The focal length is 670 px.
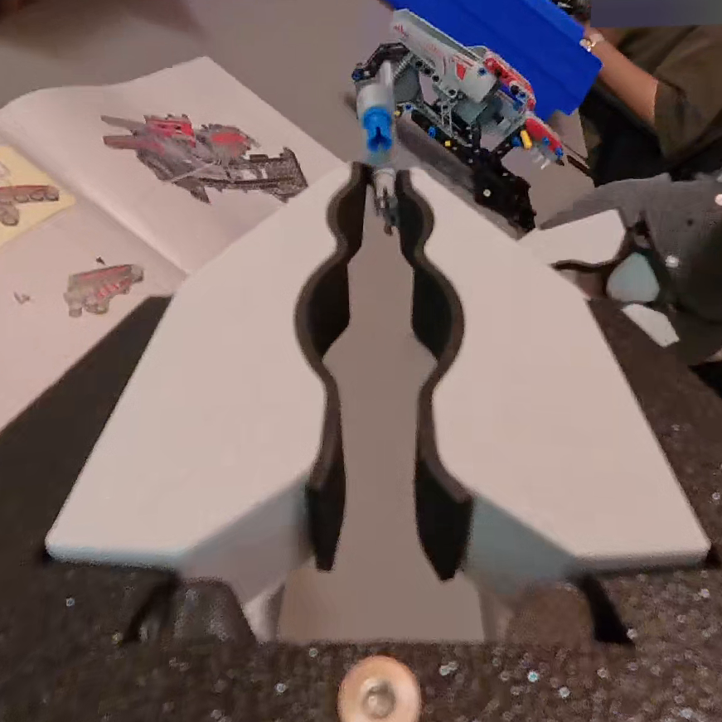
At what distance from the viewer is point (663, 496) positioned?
7.2 centimetres

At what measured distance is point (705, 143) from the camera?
1.230 meters

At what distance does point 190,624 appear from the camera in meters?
0.064

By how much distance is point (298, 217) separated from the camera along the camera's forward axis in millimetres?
112

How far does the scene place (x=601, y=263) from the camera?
32.7cm

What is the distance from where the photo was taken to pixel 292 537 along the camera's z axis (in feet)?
0.244

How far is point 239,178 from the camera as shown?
34.2 centimetres

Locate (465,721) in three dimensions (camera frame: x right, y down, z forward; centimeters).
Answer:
(0.8, 2.5, 5.4)

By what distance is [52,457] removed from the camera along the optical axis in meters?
0.077

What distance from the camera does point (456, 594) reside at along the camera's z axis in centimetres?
26.2
